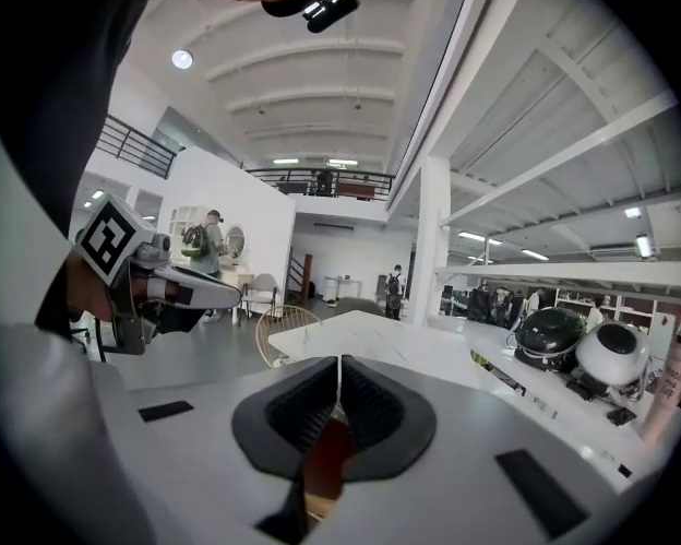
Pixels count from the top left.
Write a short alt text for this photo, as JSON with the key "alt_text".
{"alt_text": "Fisheye view from a gripper in a bright, high-ceilinged room with white tables, chairs and people in the background"}

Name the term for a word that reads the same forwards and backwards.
A palindrome

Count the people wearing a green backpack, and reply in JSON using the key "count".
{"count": 1}

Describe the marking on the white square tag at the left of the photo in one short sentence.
It has a blocky black-and-white pattern like a fiducial marker.

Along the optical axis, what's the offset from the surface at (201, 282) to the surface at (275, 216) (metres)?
That's about 2.33 m.

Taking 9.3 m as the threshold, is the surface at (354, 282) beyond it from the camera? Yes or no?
no

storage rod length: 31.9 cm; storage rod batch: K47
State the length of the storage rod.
31.9 cm

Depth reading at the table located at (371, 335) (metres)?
Maybe 0.70 m.

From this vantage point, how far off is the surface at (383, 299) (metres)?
4.68 m, roughly.

